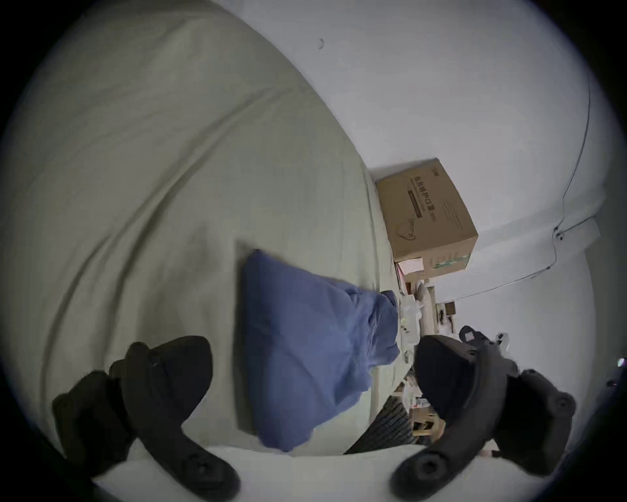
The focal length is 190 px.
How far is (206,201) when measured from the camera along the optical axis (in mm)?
129

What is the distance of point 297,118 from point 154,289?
0.42 m

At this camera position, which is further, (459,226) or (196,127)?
(459,226)

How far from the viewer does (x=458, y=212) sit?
80.0cm

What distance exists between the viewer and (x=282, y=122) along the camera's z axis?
0.28m

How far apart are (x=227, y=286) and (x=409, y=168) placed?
52.39 inches

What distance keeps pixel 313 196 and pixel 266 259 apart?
181 mm

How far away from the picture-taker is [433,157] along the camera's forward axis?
38.11 inches

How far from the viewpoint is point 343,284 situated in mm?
285

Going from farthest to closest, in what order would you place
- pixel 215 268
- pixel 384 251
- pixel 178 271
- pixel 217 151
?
pixel 384 251 → pixel 217 151 → pixel 215 268 → pixel 178 271

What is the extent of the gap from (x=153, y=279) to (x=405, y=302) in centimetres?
101.7

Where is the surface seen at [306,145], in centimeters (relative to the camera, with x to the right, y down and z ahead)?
(-1.4, -21.5, 33.6)

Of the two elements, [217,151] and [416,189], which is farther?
[416,189]

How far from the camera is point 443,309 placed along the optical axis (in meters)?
2.64

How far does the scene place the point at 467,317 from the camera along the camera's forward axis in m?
2.36

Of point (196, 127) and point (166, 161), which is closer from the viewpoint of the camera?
point (166, 161)

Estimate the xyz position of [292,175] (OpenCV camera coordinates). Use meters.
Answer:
(-0.031, -0.112, 0.256)

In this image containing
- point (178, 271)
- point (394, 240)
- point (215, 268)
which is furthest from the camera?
point (394, 240)

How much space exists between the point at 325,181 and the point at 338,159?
21.6cm

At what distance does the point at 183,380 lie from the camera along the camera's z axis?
0.165ft

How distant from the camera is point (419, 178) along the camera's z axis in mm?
1014

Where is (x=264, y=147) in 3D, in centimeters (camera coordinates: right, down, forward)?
(-6.5, -13.8, 21.6)

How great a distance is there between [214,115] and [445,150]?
1331 millimetres
